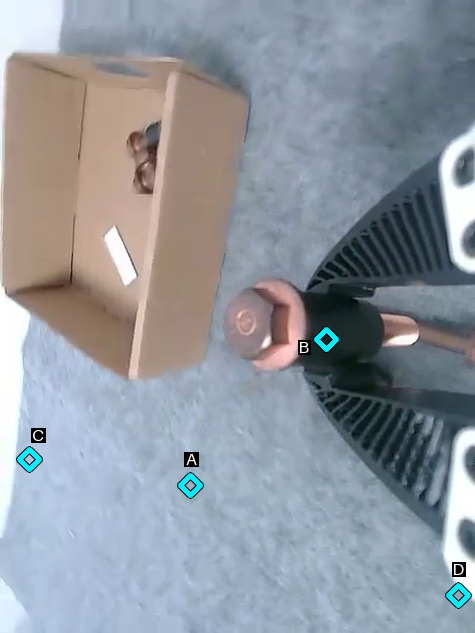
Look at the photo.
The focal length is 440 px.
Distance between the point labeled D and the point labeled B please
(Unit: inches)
8.8 inches
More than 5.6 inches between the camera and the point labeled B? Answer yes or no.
no
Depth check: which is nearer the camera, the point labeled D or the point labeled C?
the point labeled D
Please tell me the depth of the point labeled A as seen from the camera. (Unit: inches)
14.4 inches
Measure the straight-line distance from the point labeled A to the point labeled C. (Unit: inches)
11.2 inches
